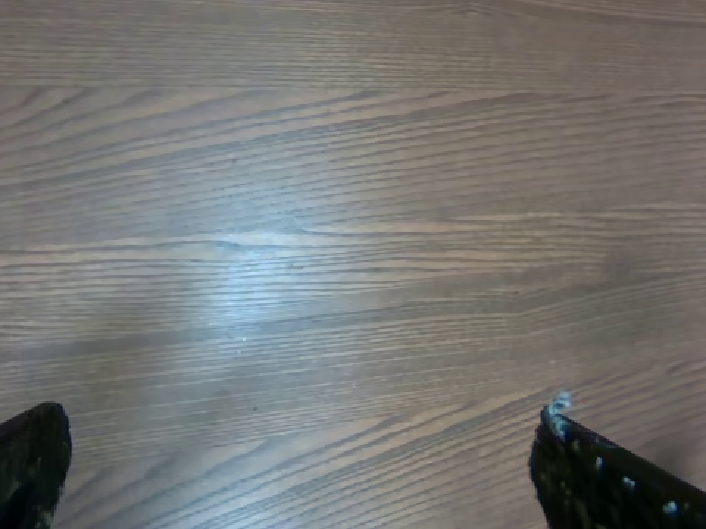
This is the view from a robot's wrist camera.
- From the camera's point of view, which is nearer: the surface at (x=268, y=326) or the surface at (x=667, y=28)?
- the surface at (x=268, y=326)
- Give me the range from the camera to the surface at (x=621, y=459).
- 76 millimeters
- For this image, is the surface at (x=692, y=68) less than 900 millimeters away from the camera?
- yes
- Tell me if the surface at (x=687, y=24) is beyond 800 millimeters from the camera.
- no
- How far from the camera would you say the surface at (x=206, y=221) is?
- 366 millimeters
